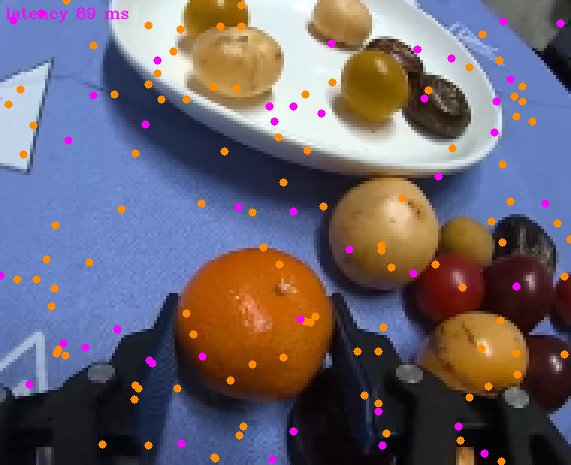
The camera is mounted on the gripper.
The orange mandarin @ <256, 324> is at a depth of 9 centimetres.
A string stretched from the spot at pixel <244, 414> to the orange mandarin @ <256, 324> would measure 5 centimetres.
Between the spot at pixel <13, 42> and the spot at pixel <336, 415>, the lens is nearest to the spot at pixel <336, 415>.
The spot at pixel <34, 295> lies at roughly 11 centimetres from the camera.
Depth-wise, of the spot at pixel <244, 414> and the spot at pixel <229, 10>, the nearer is the spot at pixel <244, 414>.
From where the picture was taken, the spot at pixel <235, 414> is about 11 centimetres away.
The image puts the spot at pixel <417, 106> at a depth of 20 centimetres.
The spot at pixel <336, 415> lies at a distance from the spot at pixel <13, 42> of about 28 centimetres.
